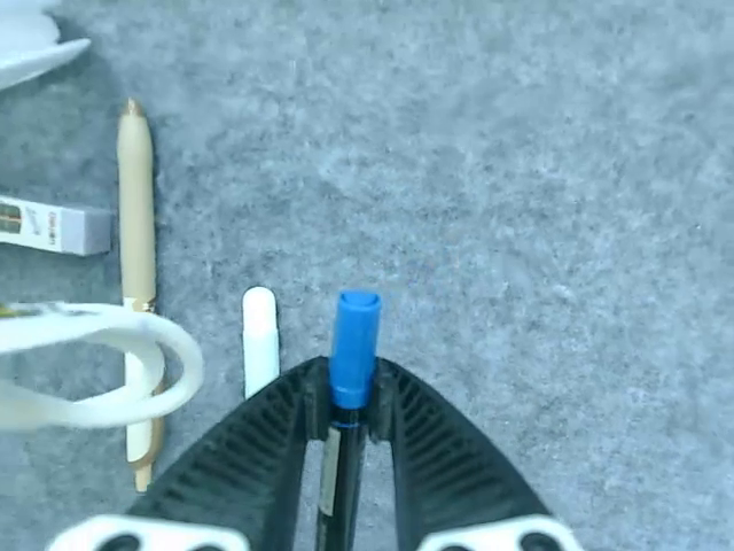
Which one's further back, pixel (437, 524) or the desk at (551, 172)? Use a full sentence.
=> Of pixel (437, 524) and the desk at (551, 172), the camera is farther from the desk at (551, 172).
Which one's further back, pixel (90, 383) or pixel (454, 63)? Use a full sentence.
=> Of pixel (90, 383) and pixel (454, 63), the camera is farther from pixel (90, 383).
Say the depth of the white pen at (260, 333). Use a full sentence.
=> The range from the camera to the white pen at (260, 333) is 0.180 m.
From the white pen at (260, 333), how far is the desk at (551, 172)? Use a full sentence.
=> Measured in 3D, the distance from the white pen at (260, 333) to the desk at (551, 172) is 0.111 m.
Please tell me the depth of pixel (666, 218) as seen from the camera. Use a full sentence.
=> Along the camera's viewing axis, pixel (666, 218) is 0.165 m out.
